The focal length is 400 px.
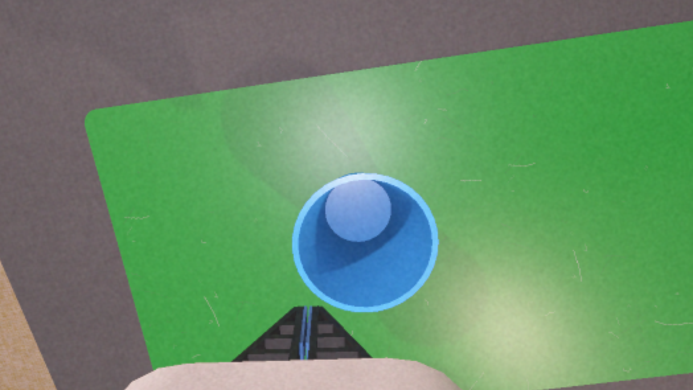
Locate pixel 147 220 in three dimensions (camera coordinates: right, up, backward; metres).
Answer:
(-0.144, -0.018, -0.282)

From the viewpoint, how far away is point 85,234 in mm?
285

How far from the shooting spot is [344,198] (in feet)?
0.91

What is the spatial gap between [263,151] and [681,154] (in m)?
0.29

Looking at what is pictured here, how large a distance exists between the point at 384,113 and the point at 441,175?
59mm

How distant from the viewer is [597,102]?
10.72 inches

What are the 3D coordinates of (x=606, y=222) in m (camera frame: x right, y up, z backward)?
(0.185, -0.020, -0.289)

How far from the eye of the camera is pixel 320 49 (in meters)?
0.26

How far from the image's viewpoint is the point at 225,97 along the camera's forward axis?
267 mm

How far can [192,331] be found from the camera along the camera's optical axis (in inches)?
11.81

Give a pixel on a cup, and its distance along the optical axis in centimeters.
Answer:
(365, 242), 28.1 centimeters

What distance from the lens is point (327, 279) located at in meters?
0.22

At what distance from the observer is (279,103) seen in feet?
0.88

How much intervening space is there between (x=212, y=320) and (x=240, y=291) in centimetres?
3.3
